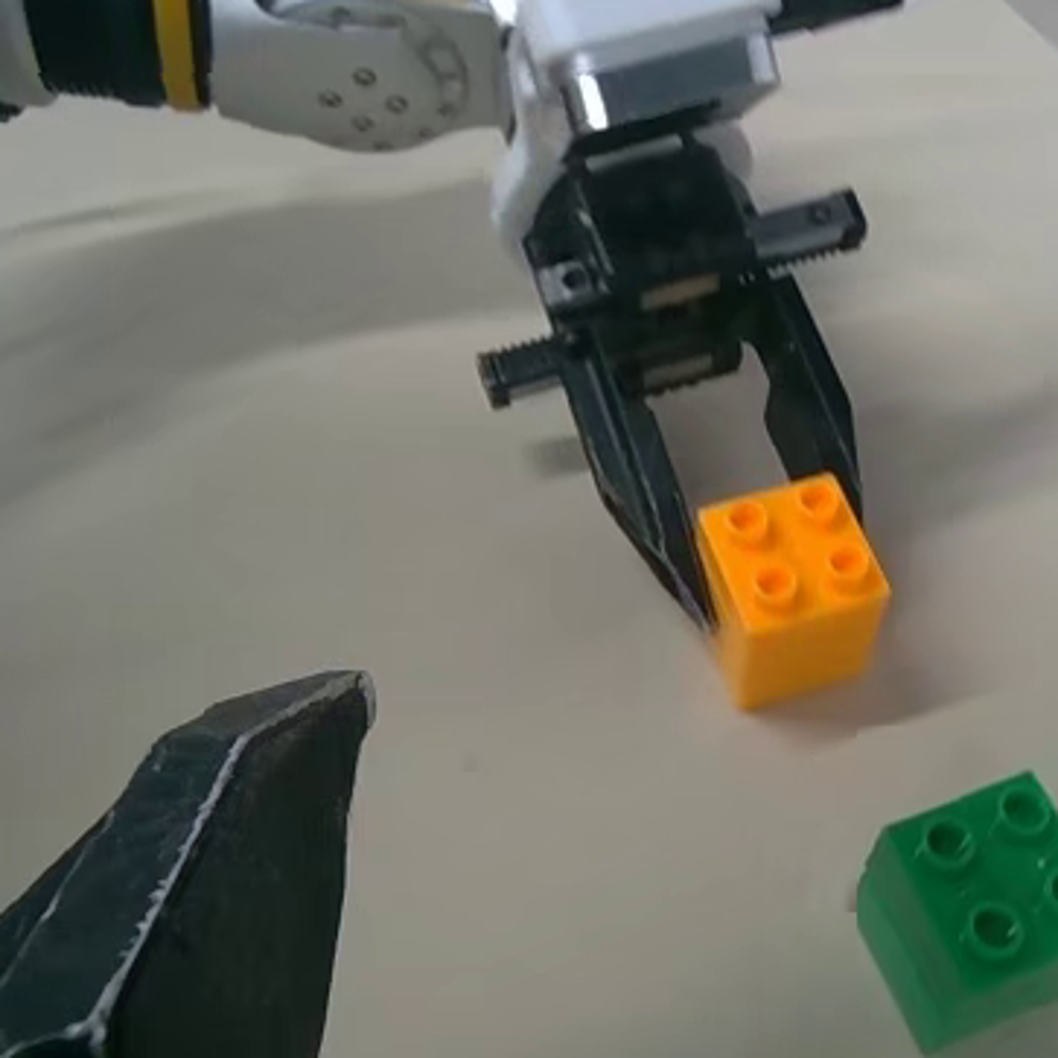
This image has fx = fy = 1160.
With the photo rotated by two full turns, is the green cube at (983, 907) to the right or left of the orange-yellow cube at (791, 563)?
right

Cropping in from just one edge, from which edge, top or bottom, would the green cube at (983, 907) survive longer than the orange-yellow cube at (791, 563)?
top

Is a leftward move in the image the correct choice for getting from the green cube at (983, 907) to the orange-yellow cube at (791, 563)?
yes

